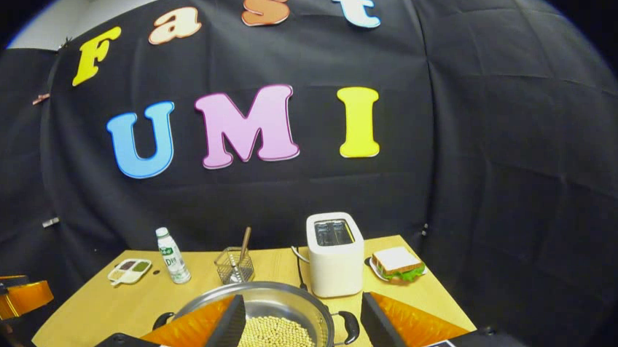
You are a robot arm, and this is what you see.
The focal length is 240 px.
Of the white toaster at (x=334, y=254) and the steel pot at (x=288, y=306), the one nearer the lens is the steel pot.
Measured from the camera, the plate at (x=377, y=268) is 59.0 cm away.
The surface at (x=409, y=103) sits 97.9 cm from the camera.
